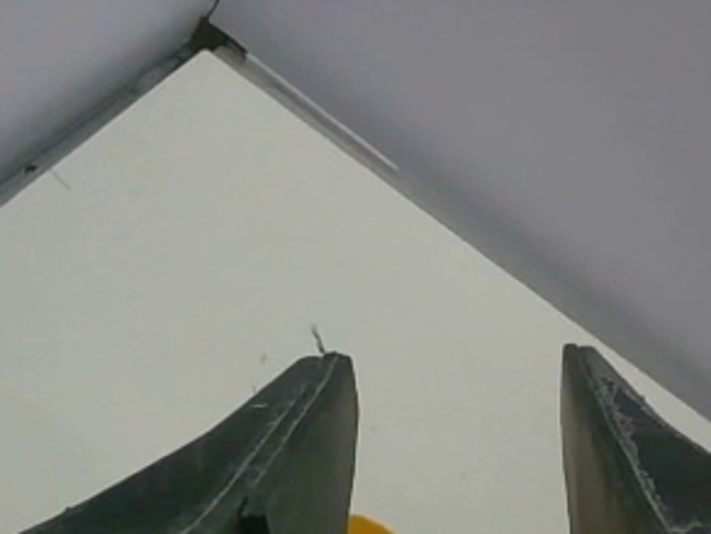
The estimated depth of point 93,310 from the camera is 0.64 meters.
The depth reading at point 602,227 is 0.84 meters.
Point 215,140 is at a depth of 0.79 meters.
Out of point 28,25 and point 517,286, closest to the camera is point 28,25.
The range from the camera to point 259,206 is 0.77 meters.
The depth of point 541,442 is 0.75 meters.
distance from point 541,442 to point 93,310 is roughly 0.35 meters
